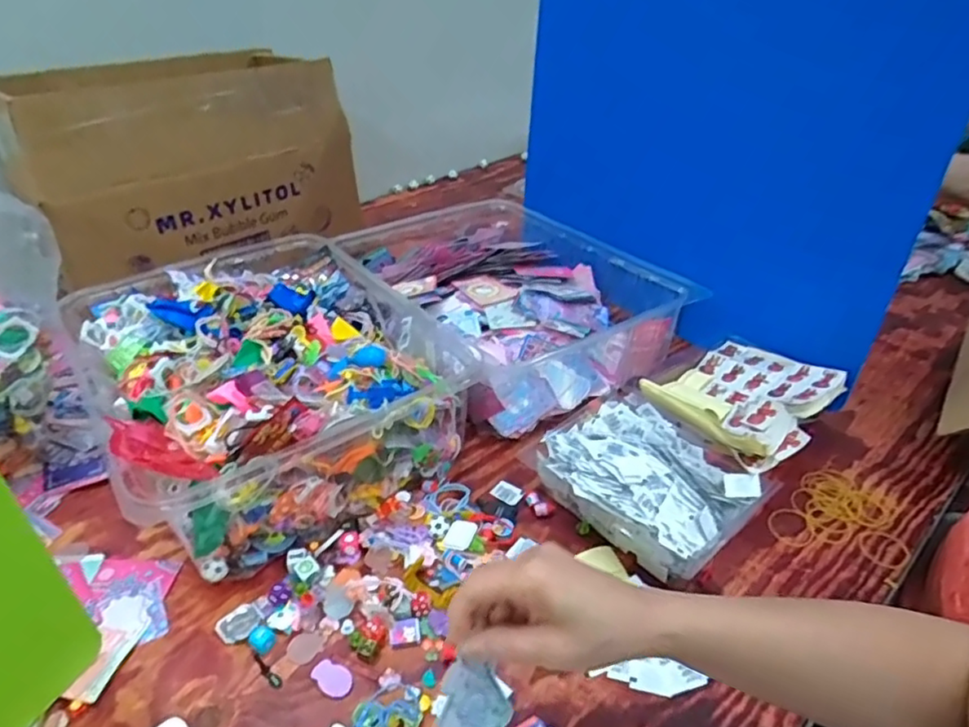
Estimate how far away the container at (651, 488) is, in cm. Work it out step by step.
Endpoints: (566, 421), (728, 542)
Physical size ≈ 21.2 cm
Size in the image = √((728 − 566)² + (542 − 421)²) = 202 px
Focal length ≈ 620 px
Distance from the camera = focal length × physical size ÷ size in the image = 620 × 21.2 ÷ 202 = 65.1 cm
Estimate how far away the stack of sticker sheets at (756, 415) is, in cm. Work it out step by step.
Endpoints: (641, 379), (770, 469)
Physical size ≈ 18.3 cm
Size in the image = √((770 − 641)² + (469 − 379)²) = 157 px
Distance from the camera = focal length × physical size ÷ size in the image = 620 × 18.3 ÷ 157 = 72.3 cm
